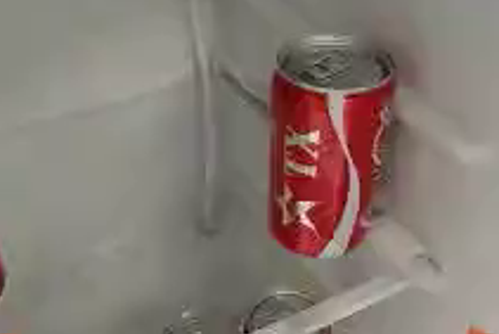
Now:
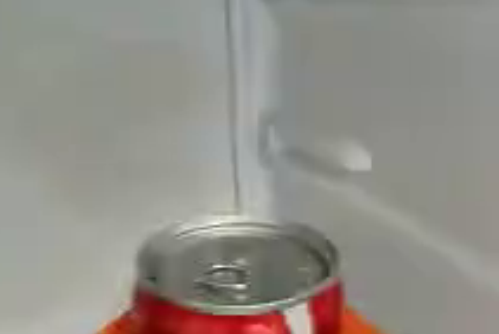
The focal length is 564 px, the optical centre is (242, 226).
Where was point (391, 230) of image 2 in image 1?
[286, 22]
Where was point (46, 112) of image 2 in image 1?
out of view
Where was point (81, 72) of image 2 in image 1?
out of view
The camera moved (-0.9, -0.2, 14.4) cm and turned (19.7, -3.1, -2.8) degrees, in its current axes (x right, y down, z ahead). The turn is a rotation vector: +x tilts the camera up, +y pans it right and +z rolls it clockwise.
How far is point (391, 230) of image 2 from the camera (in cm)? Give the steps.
Same point in image 1: (286, 22)
Lens distortion: small
Without the rotation = (286, 22) rotated by (-19.7, 3.1, 2.8) degrees = (318, 227)
Parallax in x = 318 − 391 = -73 px
Pixels from centre = 318 − 242 = 76 px
Depth = (focal length × move right − pixels from centre × move ahead) / parallax = (564 × (-0.9) − 76 × 14.4) / (-73) = (-507.6 − 1094.4) / (-73) = -1602 / (-73) = 21.9 cm
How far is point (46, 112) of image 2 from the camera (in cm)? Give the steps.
Same point in image 1: out of view, so can't triangulate
Depth by eye ≈ 27.3 cm
